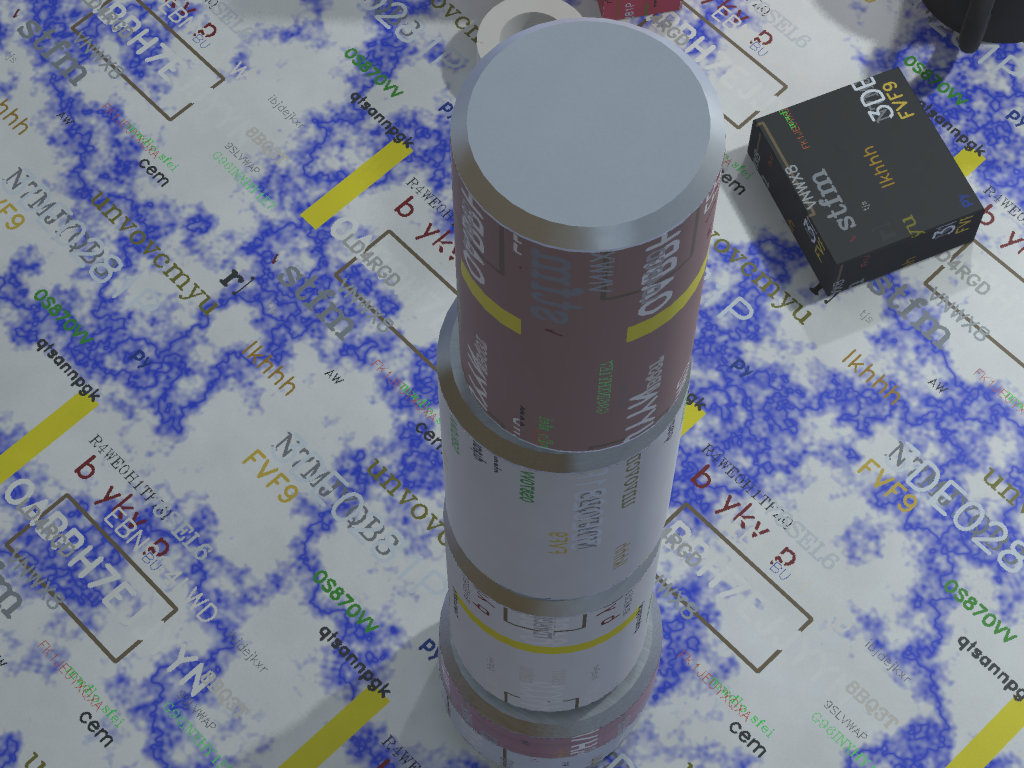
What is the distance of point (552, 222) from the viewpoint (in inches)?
19.82

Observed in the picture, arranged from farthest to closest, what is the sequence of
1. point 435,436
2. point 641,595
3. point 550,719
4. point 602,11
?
point 602,11
point 435,436
point 550,719
point 641,595

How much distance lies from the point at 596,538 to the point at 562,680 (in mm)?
124

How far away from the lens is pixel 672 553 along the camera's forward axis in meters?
0.91

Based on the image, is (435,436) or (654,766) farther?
(435,436)

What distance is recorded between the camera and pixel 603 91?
0.52 m

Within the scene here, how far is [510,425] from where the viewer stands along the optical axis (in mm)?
604

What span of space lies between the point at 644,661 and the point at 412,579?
0.425 feet

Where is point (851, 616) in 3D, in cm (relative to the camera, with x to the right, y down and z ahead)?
(14.0, 9.6, 89.7)

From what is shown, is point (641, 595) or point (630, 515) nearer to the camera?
point (630, 515)

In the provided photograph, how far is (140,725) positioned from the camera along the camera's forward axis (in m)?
0.88

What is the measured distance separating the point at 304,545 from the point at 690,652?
0.548ft

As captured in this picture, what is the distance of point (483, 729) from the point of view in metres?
0.82

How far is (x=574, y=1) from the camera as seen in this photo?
103.3 centimetres

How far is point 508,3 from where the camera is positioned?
1.01 m

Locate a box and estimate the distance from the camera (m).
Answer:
(864,181), 0.956 m

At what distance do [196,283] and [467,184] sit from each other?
47.2 cm

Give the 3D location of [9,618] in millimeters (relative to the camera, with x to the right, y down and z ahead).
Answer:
(-207, 97, 896)
